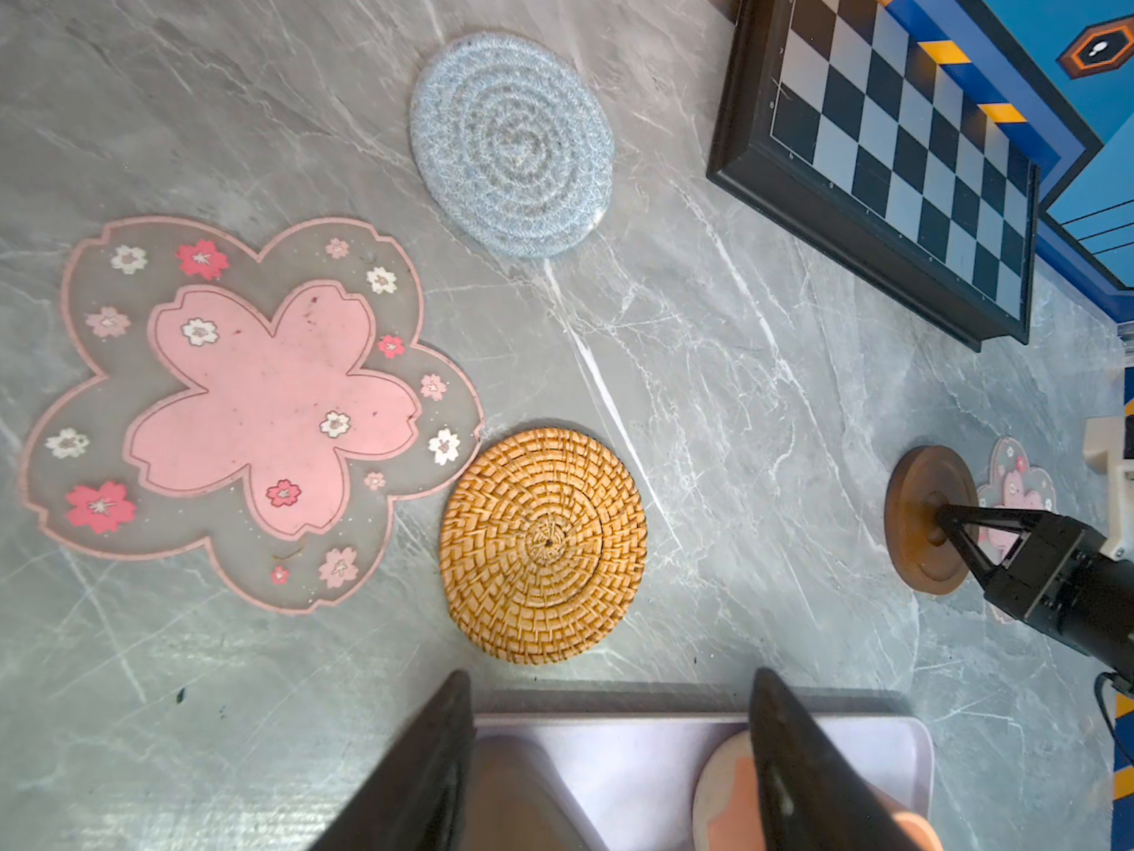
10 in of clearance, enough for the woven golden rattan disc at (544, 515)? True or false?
true
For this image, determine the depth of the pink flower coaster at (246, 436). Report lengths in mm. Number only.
196
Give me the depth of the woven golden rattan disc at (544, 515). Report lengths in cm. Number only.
24.8
